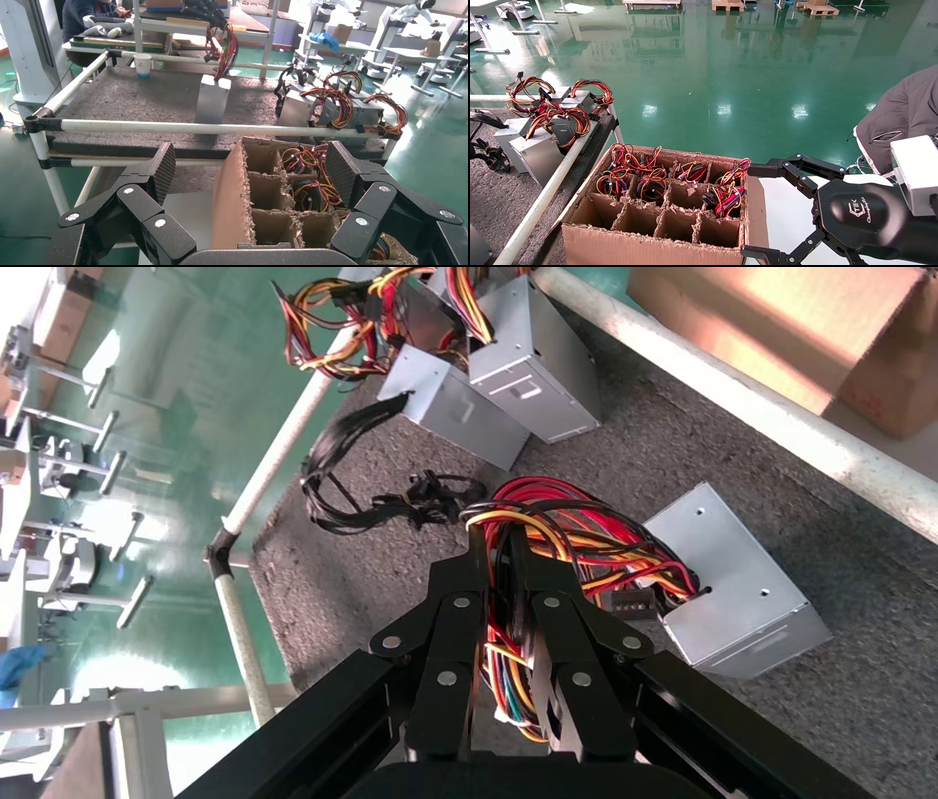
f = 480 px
- the grey table @ <907, 699> camera range: 12.9 in
- closer: the spot at <155, 767> or the spot at <161, 585>: the spot at <155, 767>
- front-most of the spot at <426, 636>, the spot at <232, 590>: the spot at <426, 636>
